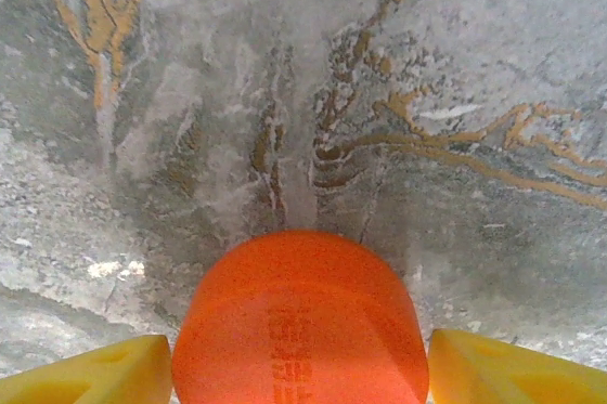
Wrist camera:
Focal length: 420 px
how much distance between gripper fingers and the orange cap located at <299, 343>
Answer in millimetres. Approximately 19 mm.
